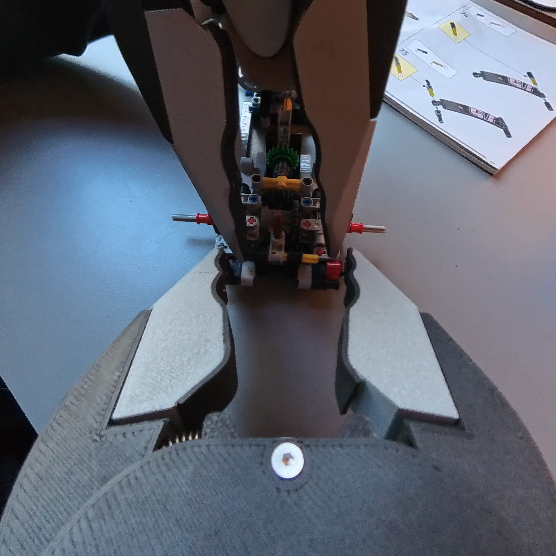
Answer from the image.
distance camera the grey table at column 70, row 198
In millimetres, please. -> 196 mm
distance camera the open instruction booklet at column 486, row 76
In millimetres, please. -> 249 mm
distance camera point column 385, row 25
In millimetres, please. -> 85 mm
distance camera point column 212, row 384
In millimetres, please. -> 69 mm
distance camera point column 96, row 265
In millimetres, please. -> 176 mm
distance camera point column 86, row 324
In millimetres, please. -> 162 mm
